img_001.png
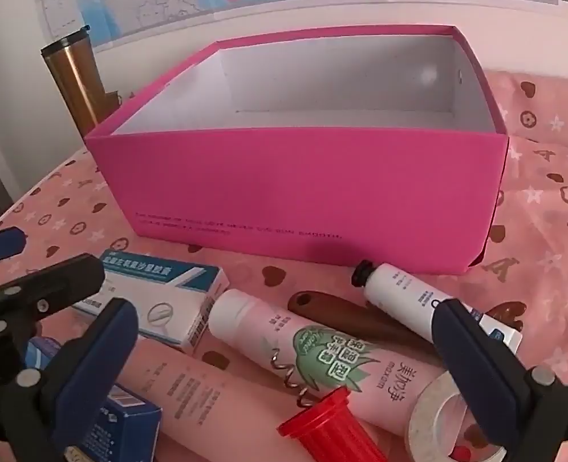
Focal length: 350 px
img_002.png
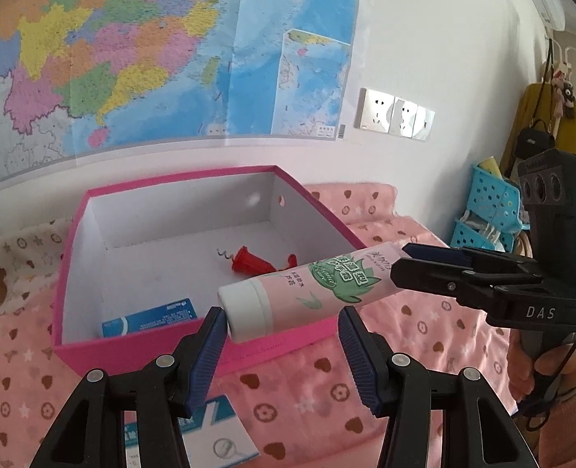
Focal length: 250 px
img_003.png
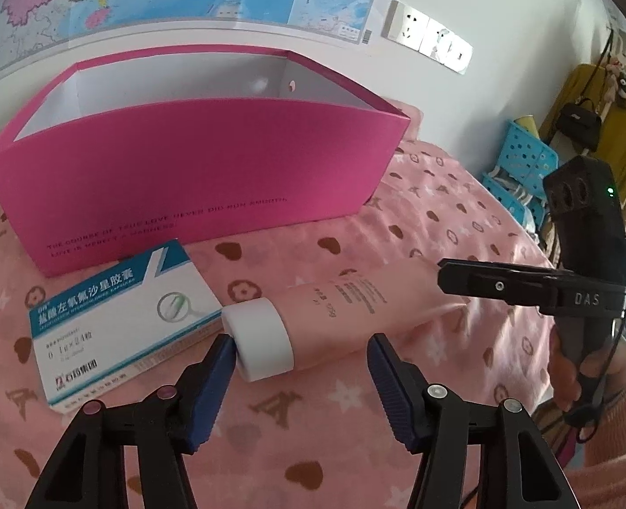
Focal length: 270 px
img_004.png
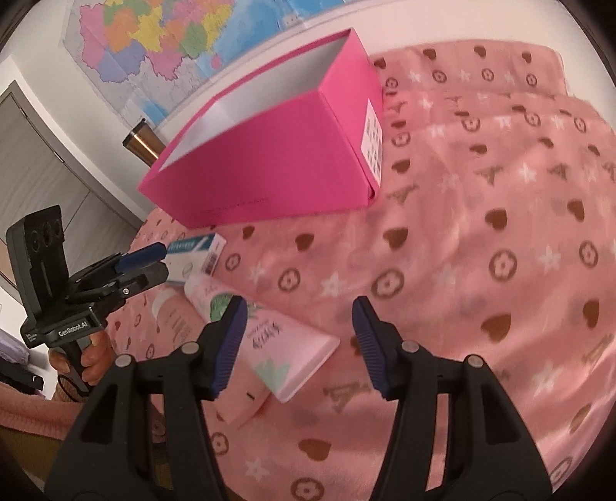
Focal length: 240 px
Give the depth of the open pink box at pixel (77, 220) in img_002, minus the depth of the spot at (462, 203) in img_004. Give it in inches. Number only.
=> 3
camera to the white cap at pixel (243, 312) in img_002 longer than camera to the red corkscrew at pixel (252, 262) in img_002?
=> no
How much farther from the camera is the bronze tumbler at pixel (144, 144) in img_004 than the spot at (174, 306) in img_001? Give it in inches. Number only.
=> 8
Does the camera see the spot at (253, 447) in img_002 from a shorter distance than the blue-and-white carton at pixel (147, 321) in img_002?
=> yes
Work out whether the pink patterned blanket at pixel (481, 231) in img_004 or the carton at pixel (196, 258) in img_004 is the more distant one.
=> carton
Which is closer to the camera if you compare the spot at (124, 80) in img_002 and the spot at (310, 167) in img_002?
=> spot at (124, 80) in img_002
